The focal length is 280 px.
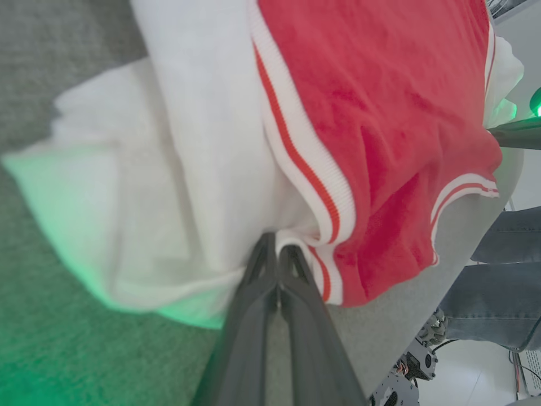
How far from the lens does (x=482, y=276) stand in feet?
1.80

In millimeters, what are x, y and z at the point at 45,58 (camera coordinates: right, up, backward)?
(-56, 36, -68)

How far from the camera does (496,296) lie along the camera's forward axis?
508 millimetres

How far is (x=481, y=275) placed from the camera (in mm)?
552

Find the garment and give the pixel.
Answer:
[316, 141]

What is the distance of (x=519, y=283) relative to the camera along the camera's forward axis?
1.623 ft

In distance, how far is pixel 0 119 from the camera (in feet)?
0.20

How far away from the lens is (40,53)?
0.220ft

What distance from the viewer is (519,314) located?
0.48 metres

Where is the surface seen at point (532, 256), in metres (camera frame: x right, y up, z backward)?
(0.749, -0.155, -0.740)

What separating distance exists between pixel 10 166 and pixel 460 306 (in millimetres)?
688

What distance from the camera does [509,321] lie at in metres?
0.48
